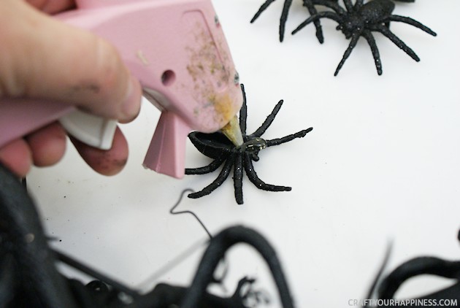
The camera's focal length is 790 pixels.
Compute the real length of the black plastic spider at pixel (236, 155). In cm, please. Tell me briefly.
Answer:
around 5.3 centimetres
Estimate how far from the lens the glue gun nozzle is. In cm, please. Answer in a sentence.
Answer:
I'd say 28.1 centimetres.
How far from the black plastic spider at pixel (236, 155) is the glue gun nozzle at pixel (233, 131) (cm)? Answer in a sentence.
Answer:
I'd say 1.7 centimetres.
